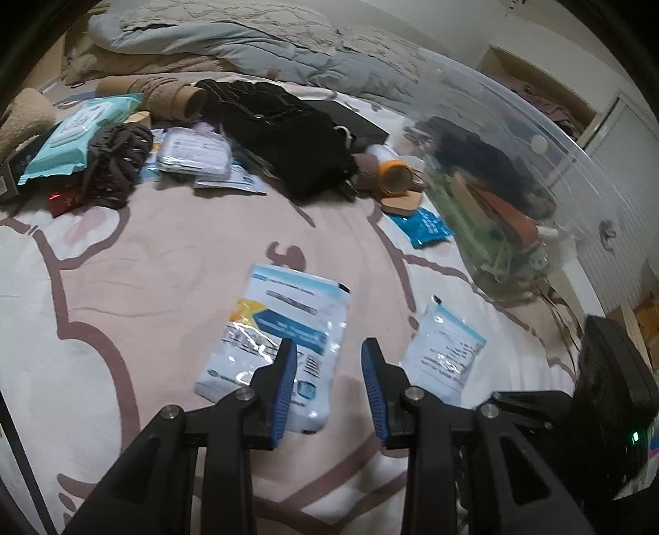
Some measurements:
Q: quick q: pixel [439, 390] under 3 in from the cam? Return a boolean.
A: false
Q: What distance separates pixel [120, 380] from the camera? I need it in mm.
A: approx. 95 mm
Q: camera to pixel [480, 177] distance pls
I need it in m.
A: approx. 0.248 m
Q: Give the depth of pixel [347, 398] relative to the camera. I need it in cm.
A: approx. 13.6 cm
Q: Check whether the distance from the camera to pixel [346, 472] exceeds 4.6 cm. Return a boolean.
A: true
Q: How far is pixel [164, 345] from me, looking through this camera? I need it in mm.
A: approx. 117 mm
